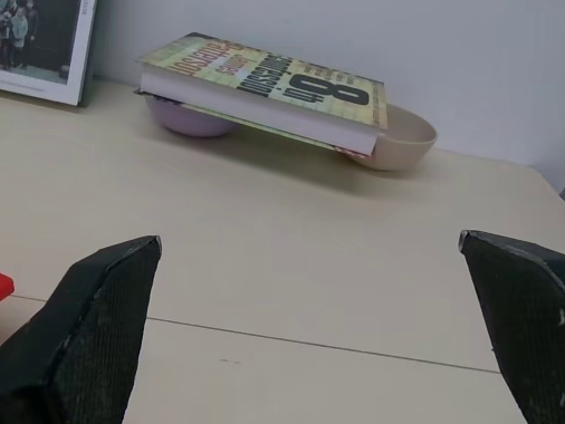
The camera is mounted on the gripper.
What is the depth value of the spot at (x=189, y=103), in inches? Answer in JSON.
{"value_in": 17.7}

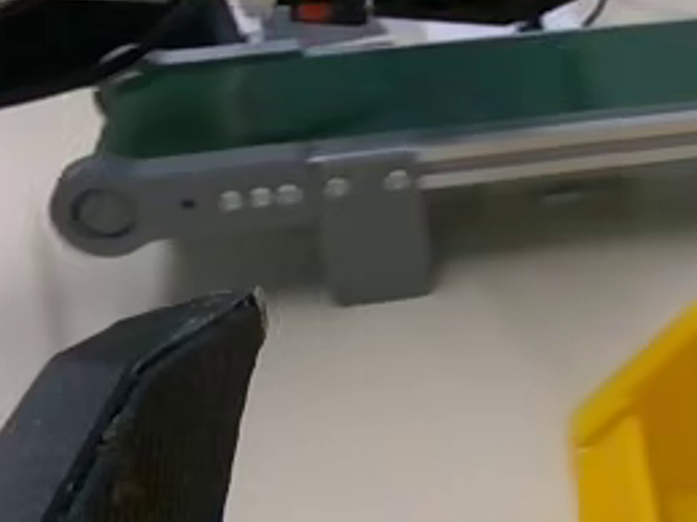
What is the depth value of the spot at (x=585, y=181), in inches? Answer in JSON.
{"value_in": 19.1}

